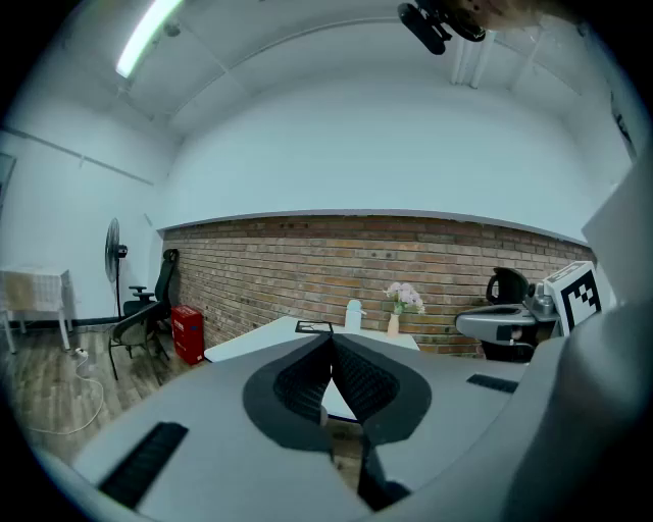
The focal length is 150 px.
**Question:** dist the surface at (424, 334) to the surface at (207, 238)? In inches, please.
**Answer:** 77.3

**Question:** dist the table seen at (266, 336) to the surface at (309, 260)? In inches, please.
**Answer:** 20.3

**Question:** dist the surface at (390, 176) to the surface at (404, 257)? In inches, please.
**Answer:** 17.6

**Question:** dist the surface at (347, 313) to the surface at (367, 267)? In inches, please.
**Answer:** 11.2

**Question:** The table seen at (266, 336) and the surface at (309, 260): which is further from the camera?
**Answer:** surface at (309, 260)

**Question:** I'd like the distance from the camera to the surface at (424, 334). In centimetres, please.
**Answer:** 73.7

